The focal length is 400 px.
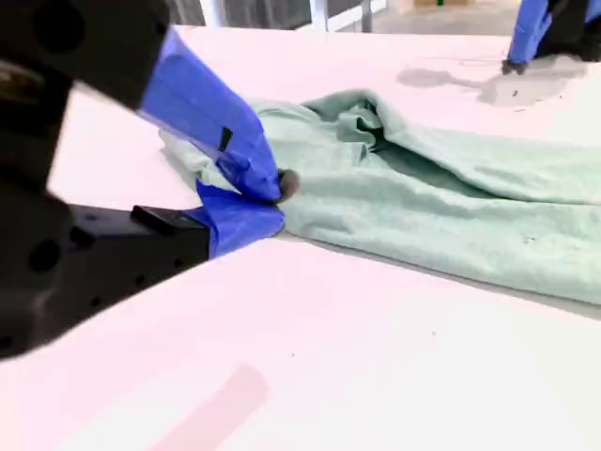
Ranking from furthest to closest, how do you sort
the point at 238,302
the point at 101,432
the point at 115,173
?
the point at 115,173 > the point at 238,302 > the point at 101,432

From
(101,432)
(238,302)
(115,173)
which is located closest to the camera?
(101,432)

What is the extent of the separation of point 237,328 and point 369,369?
0.06m

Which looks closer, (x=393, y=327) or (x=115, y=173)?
(x=393, y=327)

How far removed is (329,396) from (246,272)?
89mm

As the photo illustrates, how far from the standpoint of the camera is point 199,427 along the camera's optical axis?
0.14 m

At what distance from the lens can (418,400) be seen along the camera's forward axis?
0.494 ft

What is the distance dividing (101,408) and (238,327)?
0.06 metres

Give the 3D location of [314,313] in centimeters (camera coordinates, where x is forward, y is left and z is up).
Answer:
(19.0, 0.3, -5.0)

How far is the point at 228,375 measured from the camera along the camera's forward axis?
0.16 m

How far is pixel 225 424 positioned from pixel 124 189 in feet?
0.72

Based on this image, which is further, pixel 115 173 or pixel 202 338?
pixel 115 173

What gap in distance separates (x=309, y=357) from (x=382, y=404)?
0.04m

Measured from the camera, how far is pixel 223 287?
0.683ft

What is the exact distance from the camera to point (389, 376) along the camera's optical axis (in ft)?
0.52

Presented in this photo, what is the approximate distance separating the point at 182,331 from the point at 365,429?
0.299 feet

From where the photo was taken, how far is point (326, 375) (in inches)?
6.34

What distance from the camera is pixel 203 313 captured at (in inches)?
7.58

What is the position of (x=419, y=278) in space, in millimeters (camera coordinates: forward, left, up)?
(208, -50, -35)

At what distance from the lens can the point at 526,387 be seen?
15.4 cm

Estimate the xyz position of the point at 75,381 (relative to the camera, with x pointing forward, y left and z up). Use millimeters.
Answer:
(162, 96, -71)

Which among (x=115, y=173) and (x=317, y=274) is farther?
(x=115, y=173)

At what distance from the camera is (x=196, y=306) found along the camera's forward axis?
0.20 meters
